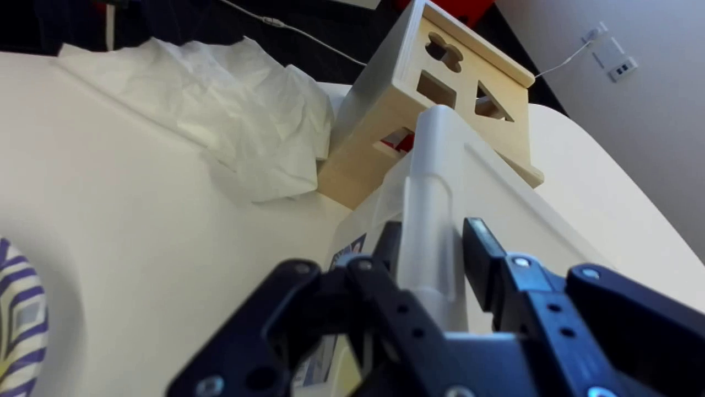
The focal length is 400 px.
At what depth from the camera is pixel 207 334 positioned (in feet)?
0.89

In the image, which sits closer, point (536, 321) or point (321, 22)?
point (536, 321)

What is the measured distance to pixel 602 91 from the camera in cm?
233.4

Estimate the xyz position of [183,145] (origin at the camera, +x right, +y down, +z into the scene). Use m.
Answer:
(-0.141, -0.045, 0.330)

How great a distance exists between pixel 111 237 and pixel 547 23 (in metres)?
2.94

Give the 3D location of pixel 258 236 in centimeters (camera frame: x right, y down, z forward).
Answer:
(-7.8, 2.9, 32.3)

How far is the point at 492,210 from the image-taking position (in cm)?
21.4

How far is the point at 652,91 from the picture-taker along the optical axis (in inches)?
83.19

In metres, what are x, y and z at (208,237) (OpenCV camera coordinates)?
(-0.111, 0.028, 0.303)

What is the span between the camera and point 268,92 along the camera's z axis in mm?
365

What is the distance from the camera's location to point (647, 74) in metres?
2.13

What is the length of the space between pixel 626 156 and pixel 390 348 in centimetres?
263.2

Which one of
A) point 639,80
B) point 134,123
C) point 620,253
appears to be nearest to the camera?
point 134,123

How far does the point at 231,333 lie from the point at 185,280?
20.9 cm

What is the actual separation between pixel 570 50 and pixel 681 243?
216.7 cm

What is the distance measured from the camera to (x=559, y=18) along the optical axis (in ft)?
8.28

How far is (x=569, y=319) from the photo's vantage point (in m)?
0.09

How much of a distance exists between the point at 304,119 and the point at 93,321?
211 mm

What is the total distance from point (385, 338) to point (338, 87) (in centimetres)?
39.8

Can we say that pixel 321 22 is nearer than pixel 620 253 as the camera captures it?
No

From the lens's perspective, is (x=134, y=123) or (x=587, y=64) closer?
(x=134, y=123)

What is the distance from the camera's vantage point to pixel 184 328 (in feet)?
0.88

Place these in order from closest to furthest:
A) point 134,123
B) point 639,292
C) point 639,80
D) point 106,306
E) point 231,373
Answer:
point 231,373
point 639,292
point 106,306
point 134,123
point 639,80
